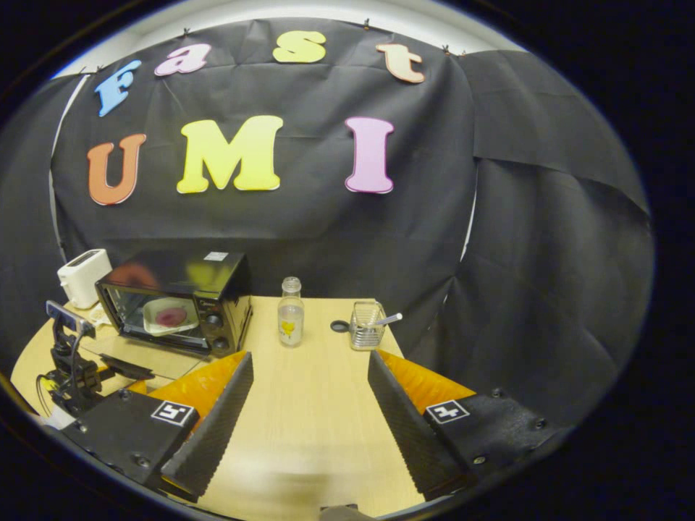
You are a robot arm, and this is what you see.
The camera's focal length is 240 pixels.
- Given point column 167, row 116 and point column 138, row 331, return the one closer to the camera.
A. point column 167, row 116 B. point column 138, row 331
- B
- What is the distance between the camera and point column 373, row 226?
A. 77.1 centimetres B. 38.9 centimetres
- A
- Please compare point column 149, row 365 and point column 188, row 168 and say which is nearer to the camera.
A. point column 188, row 168 B. point column 149, row 365
- B
- What depth would a depth sensor at the camera report for point column 347, row 277?
A. 81.6 centimetres B. 155.8 centimetres
- A
- Is point column 406, row 127 in excess of 40 centimetres from the lens?
A. No B. Yes
- B
- Now find how far point column 167, row 116 is from point column 188, row 168.
A. 26.4 centimetres B. 14.2 centimetres C. 4.1 centimetres D. 7.6 centimetres
- A
